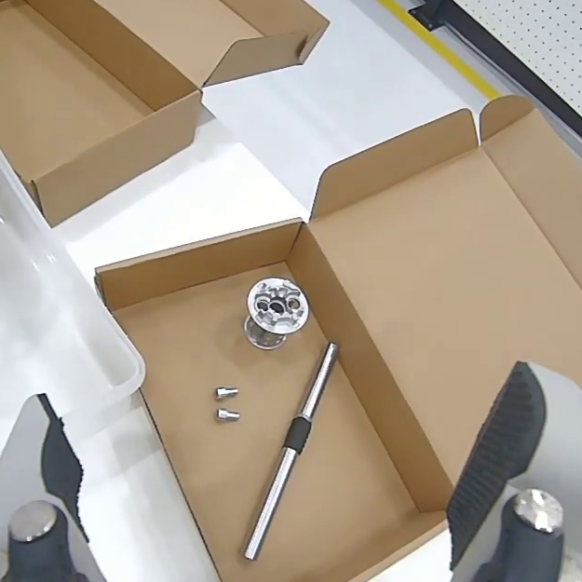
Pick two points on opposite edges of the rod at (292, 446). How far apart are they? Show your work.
Actual size ≈ 21.2 cm
Endpoints: (250, 560), (332, 342)
Apparent size = sqrt((332 - 250)^2 + (560 - 342)^2) = 233 px
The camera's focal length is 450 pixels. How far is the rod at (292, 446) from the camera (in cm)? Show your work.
Depth = focal length * actual size / apparent size = 450 * 21.2 / 233 = 40.9 cm
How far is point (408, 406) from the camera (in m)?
0.405
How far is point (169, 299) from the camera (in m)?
0.441
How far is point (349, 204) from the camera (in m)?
0.452
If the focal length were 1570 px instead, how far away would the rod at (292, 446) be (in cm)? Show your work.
Depth = focal length * actual size / apparent size = 1570 * 21.2 / 233 = 142.8 cm
